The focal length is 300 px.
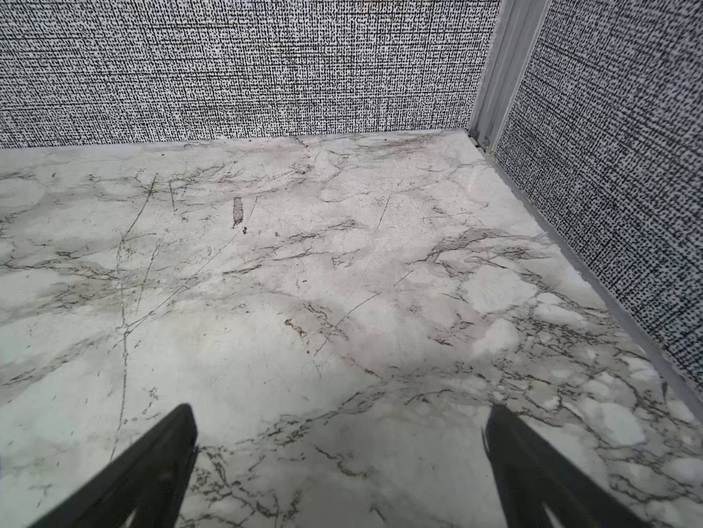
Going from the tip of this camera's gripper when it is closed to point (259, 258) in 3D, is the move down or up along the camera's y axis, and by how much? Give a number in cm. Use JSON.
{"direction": "up", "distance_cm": 5.2}

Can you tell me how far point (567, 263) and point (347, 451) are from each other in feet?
0.744

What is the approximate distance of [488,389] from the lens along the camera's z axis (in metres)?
0.186

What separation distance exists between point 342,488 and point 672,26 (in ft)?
1.255

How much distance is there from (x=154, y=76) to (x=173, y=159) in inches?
4.51

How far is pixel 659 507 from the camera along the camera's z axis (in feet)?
0.503

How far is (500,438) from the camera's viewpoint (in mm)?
91

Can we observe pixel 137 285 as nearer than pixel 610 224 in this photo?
Yes

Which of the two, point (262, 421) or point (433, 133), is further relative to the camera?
point (433, 133)

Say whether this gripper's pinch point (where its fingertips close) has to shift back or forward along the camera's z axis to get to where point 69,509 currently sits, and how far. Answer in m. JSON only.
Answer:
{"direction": "back", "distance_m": 0.038}

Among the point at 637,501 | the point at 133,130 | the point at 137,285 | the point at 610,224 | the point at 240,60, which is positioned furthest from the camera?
the point at 133,130

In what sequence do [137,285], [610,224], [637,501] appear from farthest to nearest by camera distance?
[610,224] → [137,285] → [637,501]

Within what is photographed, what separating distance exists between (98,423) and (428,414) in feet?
0.614

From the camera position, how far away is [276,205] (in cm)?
29.5

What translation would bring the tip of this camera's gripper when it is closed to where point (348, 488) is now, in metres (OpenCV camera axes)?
(0.002, 0.058, 0.056)

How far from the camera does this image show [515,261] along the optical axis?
0.255 metres

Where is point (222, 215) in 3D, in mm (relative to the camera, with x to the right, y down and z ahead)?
(-125, -45, 282)

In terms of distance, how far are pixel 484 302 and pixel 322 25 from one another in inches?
13.89

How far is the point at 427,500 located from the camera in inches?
5.91

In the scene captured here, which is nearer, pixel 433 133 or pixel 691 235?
pixel 691 235

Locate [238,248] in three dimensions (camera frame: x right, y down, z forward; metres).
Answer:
(-0.099, -0.013, 0.255)

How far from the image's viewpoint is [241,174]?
0.328 meters

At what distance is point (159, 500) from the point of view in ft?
0.261

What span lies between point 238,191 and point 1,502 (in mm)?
250

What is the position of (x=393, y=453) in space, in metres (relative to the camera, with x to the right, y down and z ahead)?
(0.022, 0.095, 0.162)

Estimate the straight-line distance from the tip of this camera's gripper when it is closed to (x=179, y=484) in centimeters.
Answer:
4.9

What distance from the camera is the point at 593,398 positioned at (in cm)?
18.5
